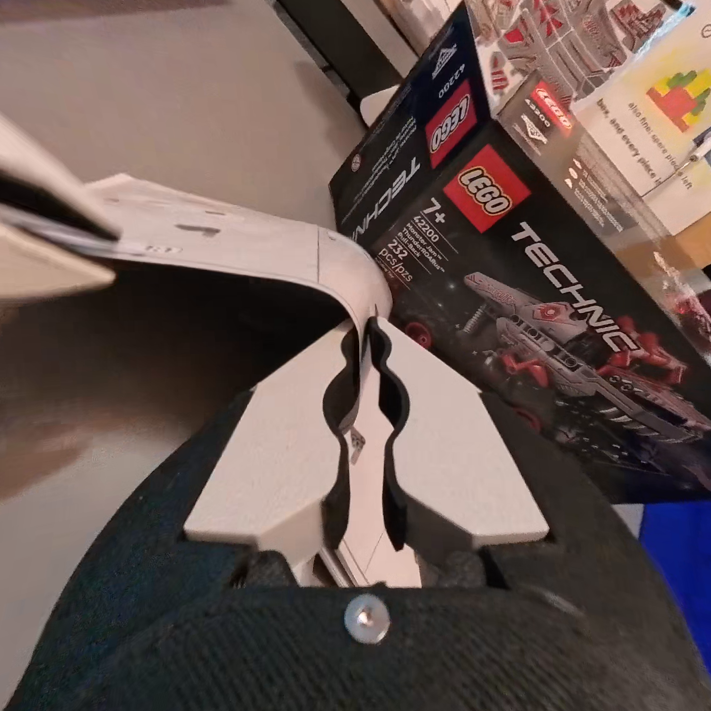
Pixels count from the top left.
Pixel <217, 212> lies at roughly 17.3 cm from the camera.
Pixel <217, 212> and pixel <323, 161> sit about 16.3 cm from each other.
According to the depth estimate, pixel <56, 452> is 16.1 cm from the camera.
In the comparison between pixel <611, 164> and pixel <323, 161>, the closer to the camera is pixel <611, 164>.
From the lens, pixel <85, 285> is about 9.4 cm away.
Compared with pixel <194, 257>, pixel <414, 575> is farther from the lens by 9.6 cm.
